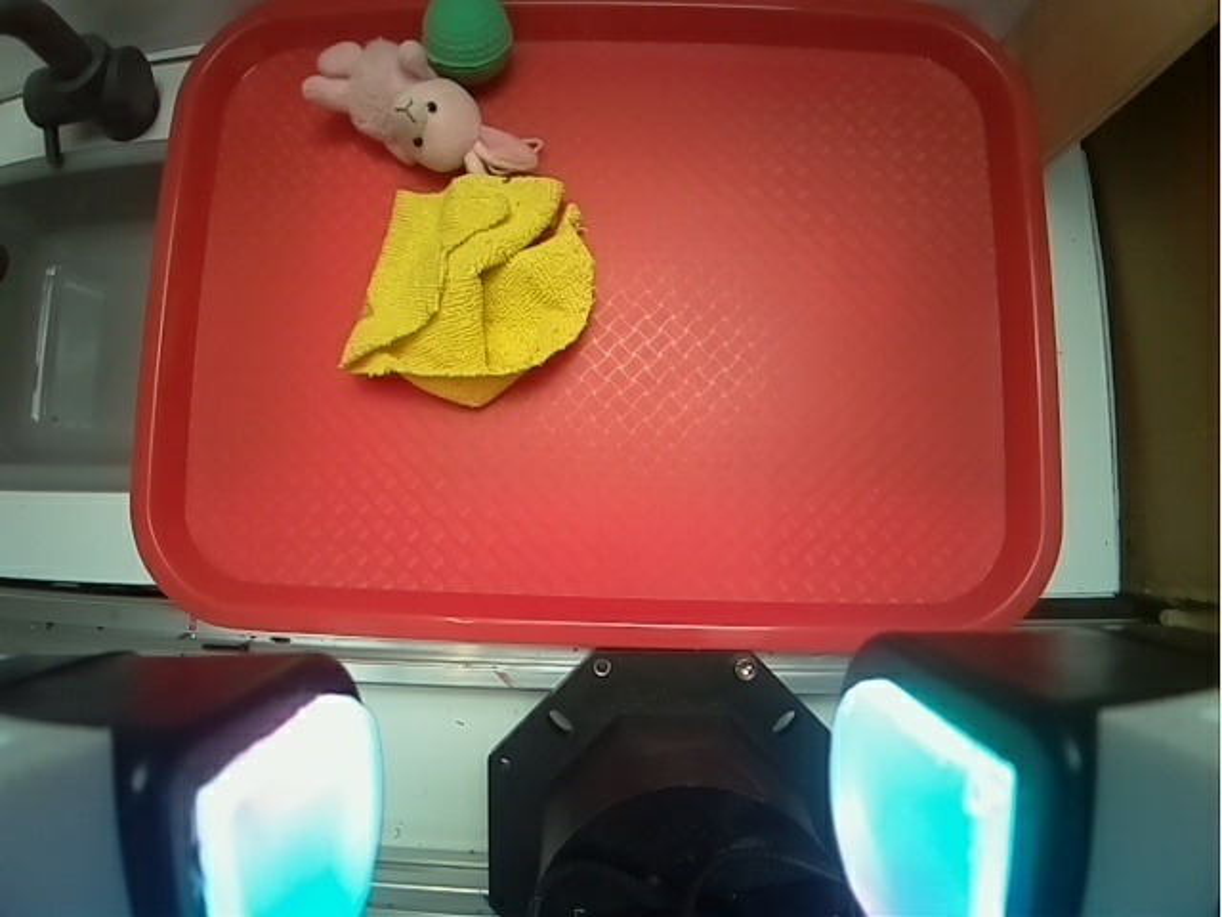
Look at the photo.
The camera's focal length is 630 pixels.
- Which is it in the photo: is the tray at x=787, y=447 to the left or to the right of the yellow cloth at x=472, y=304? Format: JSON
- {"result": "right"}
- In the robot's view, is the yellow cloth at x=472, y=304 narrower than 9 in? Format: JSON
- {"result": true}
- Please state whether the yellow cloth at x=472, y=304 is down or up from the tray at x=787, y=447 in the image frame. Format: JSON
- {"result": "up"}
